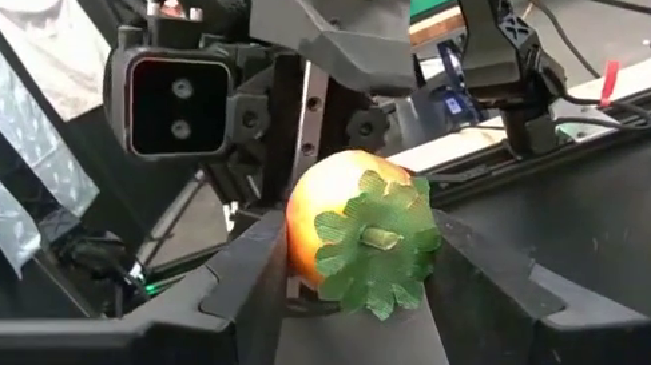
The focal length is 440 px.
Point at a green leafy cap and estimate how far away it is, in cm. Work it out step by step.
Location: (374, 246)
Endpoints: (368, 308), (384, 181)
Span in the image = sqrt((384 - 368)**2 + (308 - 181)**2) = 128 px
Physical span ~ 2.9 cm
Depth = focal length * physical span / span in the image = 440 * 2.9 / 128 = 10.0 cm
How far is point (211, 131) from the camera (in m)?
0.20
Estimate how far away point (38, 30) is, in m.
3.02
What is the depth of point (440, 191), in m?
0.53
